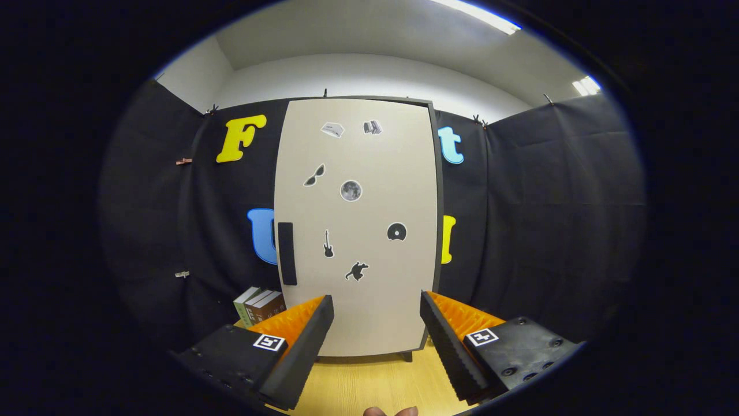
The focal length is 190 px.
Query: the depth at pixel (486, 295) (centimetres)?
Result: I'd say 78.5 cm.
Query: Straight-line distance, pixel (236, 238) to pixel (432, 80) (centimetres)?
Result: Looks like 171.2 cm.
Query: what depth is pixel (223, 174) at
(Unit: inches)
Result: About 30.8 in from the camera.
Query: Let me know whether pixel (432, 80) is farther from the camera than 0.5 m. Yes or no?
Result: Yes.
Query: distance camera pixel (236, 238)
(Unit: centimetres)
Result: About 80.4 cm.
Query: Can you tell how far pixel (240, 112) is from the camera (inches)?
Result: I'd say 31.0 in.
